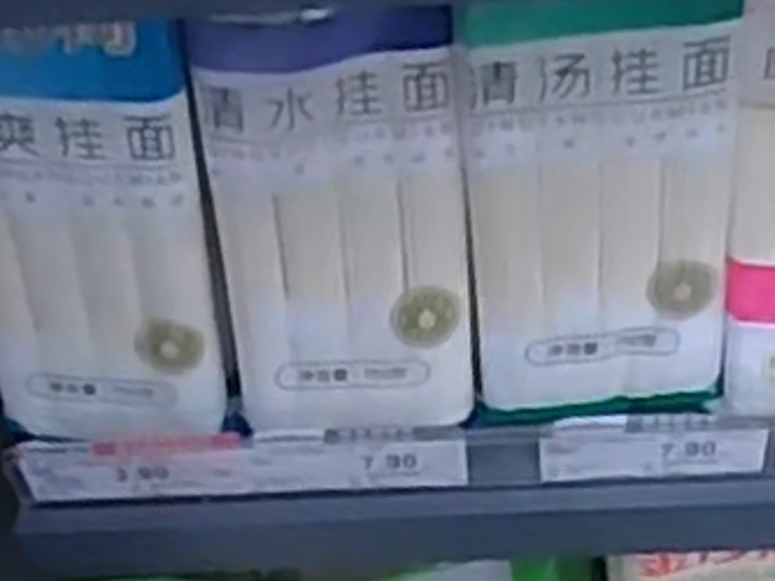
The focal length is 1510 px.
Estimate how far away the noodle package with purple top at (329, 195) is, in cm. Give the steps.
Edge pixels: (316, 11), (353, 432)
Real size ≈ 18.2 cm
Size in pixels = sqrt((353 - 316)^2 + (432 - 11)^2) = 423 px
Distance = focal length * real size / size in pixels = 1510 * 18.2 / 423 = 65.0 cm
